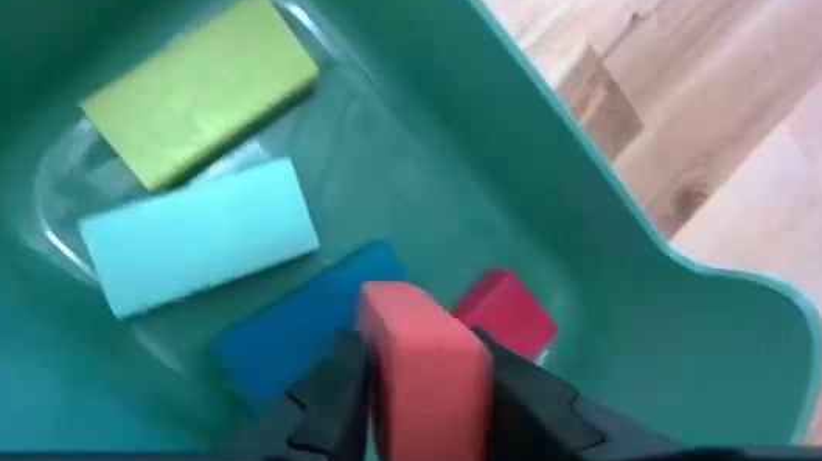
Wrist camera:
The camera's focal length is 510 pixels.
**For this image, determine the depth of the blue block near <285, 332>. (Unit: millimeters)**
149 mm.

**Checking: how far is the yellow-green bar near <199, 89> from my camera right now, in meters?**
Looks like 0.140 m.

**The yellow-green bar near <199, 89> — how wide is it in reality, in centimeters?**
3.1 cm or so.

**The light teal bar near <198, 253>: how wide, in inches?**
Somewhere near 1.1 in.

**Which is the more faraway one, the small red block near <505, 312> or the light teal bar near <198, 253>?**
The small red block is further away.

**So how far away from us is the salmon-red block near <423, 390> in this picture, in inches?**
Depth: 3.1 in.

